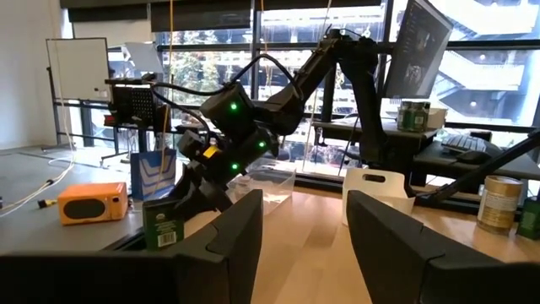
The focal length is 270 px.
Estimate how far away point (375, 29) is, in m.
3.01
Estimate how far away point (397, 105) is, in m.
1.21
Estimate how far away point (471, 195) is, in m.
0.72
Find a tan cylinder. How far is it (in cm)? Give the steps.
Position in the image: (501, 194)
Edges: (493, 231), (504, 177)
Apparent span = √((504 − 493)² + (231 − 177)²) = 55 px
Physical span ≈ 11.3 cm
Depth = focal length × physical span / apparent span = 270 × 11.3 / 55 = 55.5 cm
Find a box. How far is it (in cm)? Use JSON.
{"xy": [381, 184], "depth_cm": 63.2}
